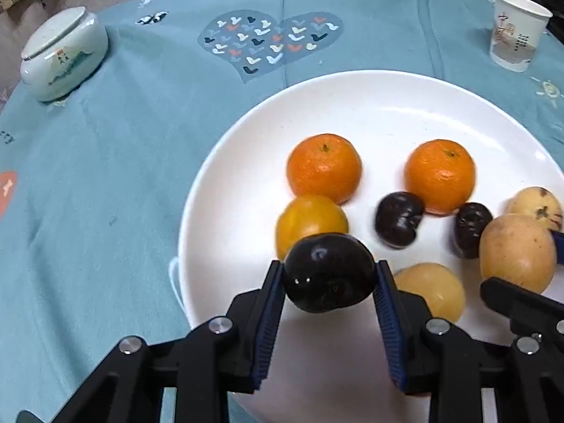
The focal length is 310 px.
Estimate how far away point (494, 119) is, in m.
0.210
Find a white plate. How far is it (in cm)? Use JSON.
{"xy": [427, 103], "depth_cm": 22.4}
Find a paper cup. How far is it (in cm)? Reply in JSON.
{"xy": [520, 31], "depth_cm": 25.2}
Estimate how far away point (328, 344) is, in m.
0.146
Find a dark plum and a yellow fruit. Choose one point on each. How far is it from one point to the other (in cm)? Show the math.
Dark plum: pixel (330, 273), depth: about 11.1 cm
Yellow fruit: pixel (310, 220), depth: about 14.8 cm
Gap across the image: about 1.8 cm
Depth gap = 14.8 - 11.1 = 3.7 cm
Straight-line distance = sqrt(gap across the image^2 + depth gap^2) = sqrt(1.8^2 + 3.7^2) = 4.1 cm
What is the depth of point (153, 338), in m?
0.145
